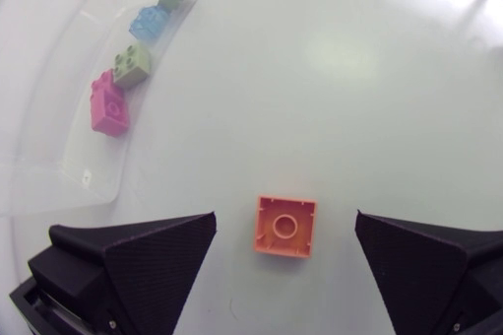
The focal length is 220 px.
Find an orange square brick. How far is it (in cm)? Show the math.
Pixel: (284, 225)
Edges: (256, 224), (312, 229)
Size in the image = sqrt((312 - 256)^2 + (229 - 224)^2) = 56 px
Real size: about 3.1 cm
Depth = focal length * real size / size in the image = 220 * 3.1 / 56 = 12.2 cm
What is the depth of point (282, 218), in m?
0.119
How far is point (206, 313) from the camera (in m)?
0.132
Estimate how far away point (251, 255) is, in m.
0.135
